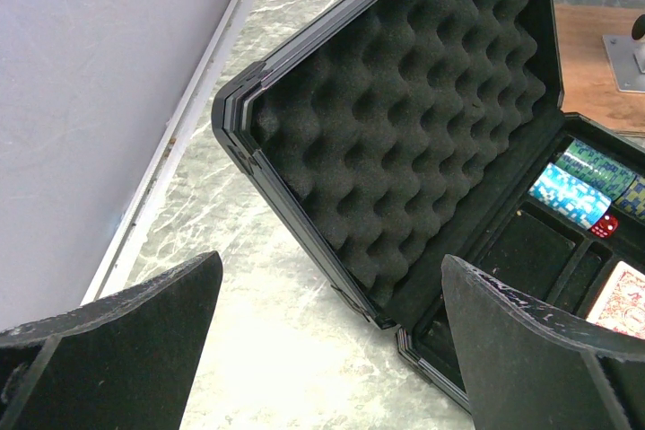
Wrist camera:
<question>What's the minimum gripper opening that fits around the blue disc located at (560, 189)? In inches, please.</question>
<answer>1.5</answer>
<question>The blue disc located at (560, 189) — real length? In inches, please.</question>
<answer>2.7</answer>
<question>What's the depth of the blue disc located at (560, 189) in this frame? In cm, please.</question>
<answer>38.2</answer>
